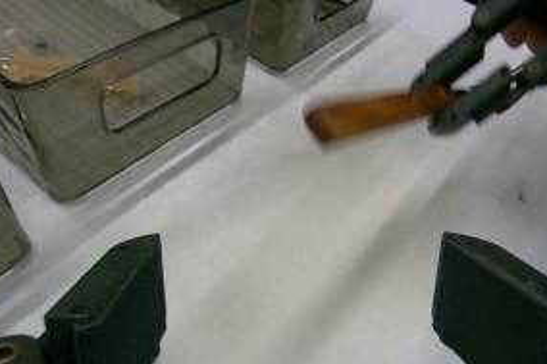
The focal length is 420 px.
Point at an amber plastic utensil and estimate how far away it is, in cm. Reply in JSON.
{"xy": [343, 120], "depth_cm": 15.4}
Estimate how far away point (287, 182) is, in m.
0.26
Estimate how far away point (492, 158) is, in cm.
30.8
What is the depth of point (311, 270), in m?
0.23
